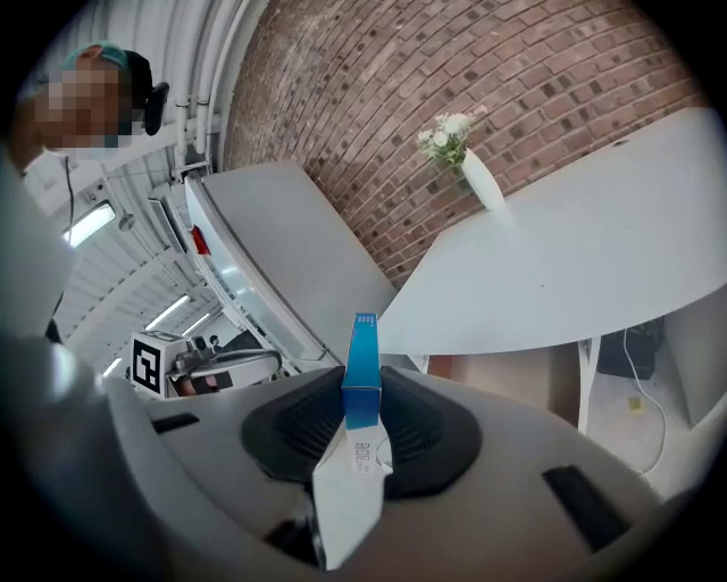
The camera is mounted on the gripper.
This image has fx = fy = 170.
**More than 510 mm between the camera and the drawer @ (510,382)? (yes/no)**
no

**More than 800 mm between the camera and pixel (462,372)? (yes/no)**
no

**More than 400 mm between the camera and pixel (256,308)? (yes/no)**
yes

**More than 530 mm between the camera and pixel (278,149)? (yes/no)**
yes

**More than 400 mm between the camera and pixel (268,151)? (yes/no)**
yes

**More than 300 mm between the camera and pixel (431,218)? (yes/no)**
yes

